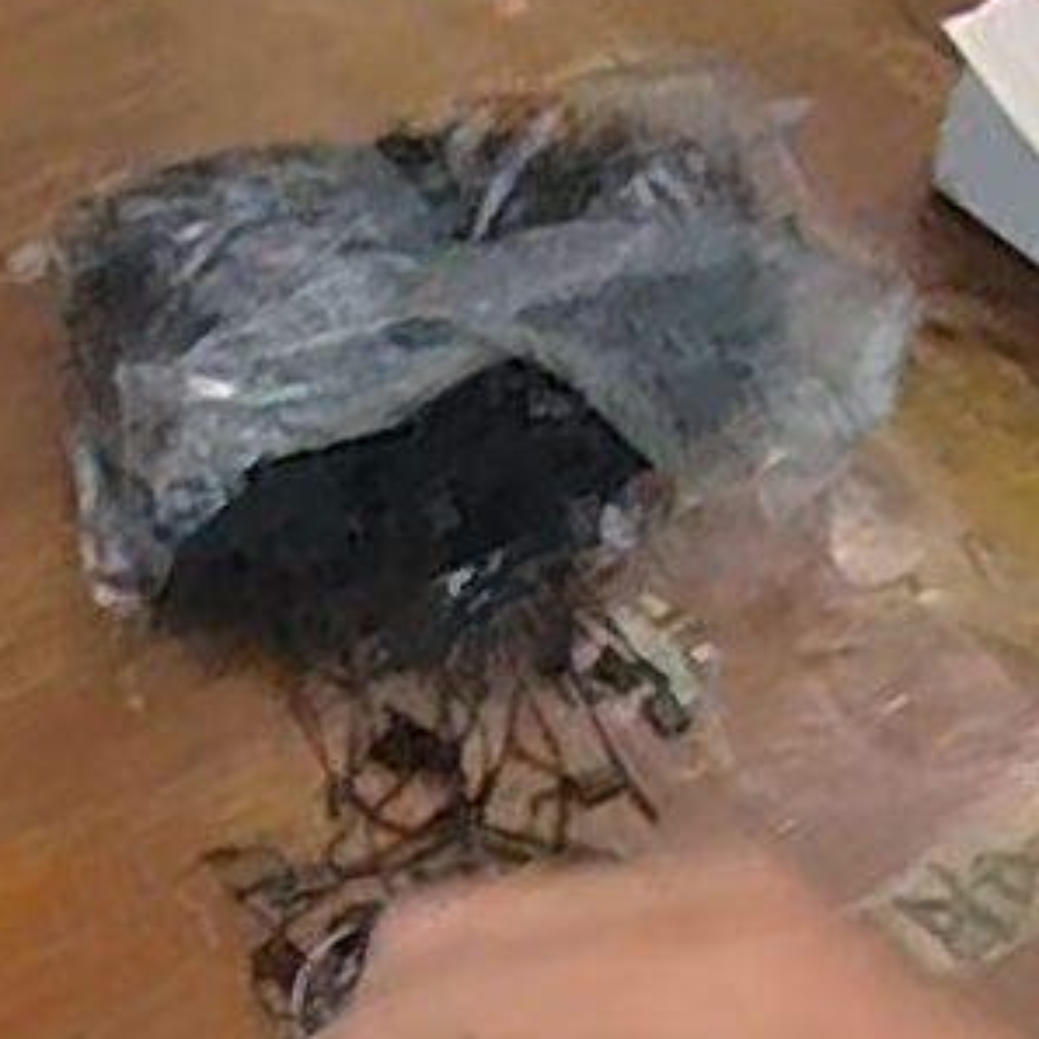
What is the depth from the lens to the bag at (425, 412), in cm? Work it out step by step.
Edges: (69, 467), (911, 298)
Actual span across the view ~ 18.2 cm
Span in the image = sqrt((911 - 69)**2 + (467 - 298)**2) = 859 px
Focal length ~ 2110 px
Depth = focal length * actual span / span in the image = 2110 * 18.2 / 859 = 44.7 cm
